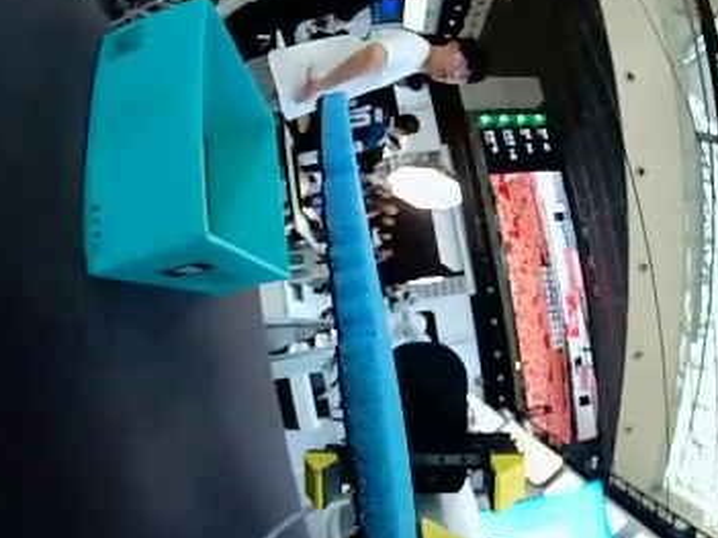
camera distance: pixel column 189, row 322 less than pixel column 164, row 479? No
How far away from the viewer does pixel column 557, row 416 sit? About 20.2ft
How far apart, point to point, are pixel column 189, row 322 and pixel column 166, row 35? About 1.3ft
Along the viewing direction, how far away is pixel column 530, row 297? About 21.3ft
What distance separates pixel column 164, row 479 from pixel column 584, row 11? About 23.7ft
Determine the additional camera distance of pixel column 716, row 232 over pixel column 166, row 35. About 12.5ft
